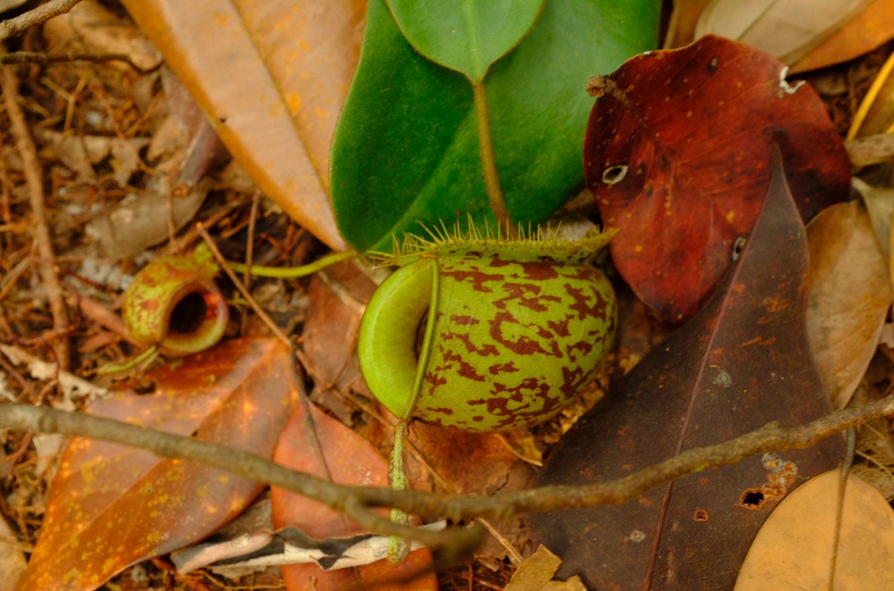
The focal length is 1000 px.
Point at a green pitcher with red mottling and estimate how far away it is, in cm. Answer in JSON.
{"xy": [488, 329], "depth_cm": 19.8}
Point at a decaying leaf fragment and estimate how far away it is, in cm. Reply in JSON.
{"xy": [698, 412], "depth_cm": 20.9}
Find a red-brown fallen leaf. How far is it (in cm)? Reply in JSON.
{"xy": [699, 161], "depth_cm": 22.0}
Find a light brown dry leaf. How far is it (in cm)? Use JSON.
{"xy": [144, 220], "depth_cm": 26.6}
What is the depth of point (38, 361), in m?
0.257
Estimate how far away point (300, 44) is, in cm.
22.9
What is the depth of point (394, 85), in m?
0.216
